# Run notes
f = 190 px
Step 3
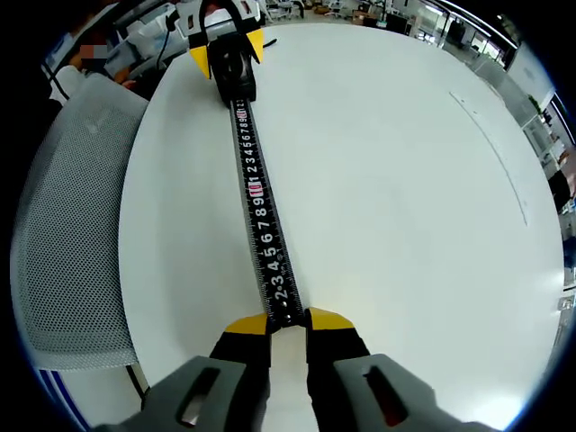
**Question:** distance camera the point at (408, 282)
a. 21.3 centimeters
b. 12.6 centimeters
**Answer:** b

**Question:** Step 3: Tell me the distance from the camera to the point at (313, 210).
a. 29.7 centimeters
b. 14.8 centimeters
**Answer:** b

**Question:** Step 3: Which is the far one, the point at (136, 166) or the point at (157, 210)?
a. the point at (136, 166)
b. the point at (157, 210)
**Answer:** a

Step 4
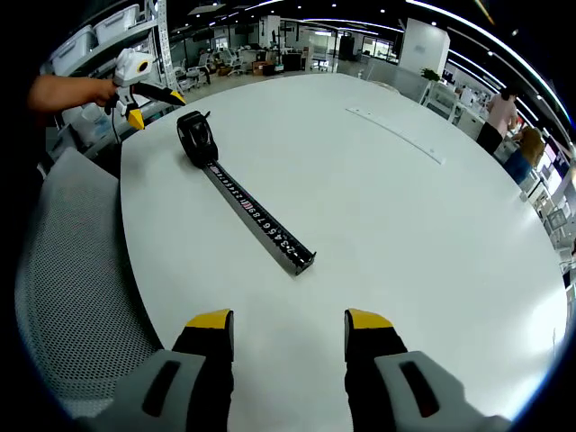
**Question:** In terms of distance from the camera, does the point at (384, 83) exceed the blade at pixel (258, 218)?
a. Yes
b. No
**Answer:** a

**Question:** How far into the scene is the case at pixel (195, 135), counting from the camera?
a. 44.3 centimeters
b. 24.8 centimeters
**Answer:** b

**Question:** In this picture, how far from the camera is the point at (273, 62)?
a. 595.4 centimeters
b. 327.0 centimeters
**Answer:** b

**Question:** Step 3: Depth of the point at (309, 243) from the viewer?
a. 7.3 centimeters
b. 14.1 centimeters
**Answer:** b

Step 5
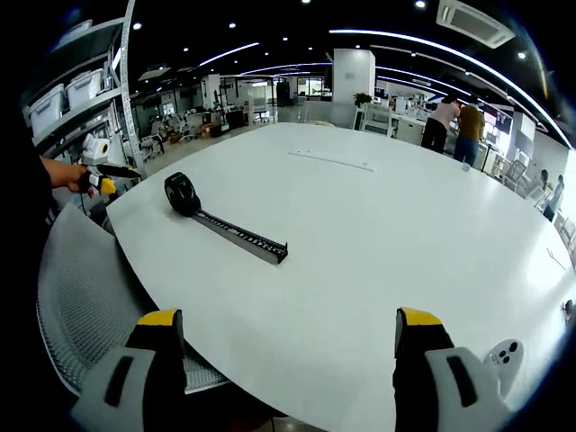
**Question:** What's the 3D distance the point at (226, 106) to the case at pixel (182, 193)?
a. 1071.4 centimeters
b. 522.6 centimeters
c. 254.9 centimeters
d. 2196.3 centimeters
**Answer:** b

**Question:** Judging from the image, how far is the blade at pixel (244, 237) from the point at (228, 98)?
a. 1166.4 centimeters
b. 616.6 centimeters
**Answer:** b

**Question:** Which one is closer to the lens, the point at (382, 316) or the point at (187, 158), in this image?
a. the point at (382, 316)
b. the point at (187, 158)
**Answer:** a

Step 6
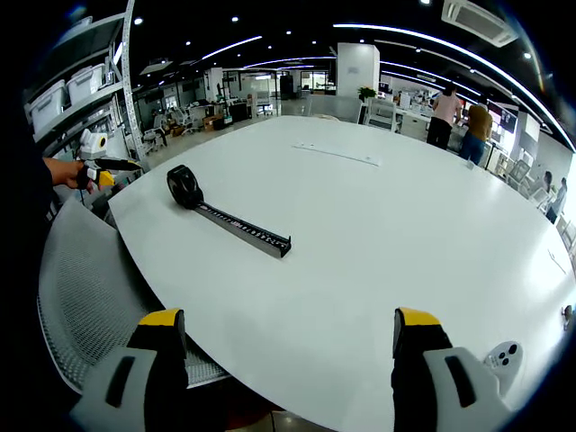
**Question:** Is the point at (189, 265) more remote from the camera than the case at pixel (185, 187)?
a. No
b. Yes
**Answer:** a

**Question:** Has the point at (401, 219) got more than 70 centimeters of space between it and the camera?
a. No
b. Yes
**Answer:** a

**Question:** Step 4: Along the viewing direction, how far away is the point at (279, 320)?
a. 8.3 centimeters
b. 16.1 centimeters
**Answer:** b

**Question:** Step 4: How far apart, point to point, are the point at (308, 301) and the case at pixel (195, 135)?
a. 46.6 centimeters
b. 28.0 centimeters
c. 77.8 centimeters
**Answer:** b

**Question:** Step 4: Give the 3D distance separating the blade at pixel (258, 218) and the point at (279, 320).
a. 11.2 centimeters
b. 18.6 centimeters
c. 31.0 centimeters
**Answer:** a

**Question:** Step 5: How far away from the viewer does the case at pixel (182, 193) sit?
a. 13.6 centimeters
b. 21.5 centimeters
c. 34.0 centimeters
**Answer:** c

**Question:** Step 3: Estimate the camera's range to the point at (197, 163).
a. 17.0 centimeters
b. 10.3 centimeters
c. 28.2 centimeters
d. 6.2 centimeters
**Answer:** a

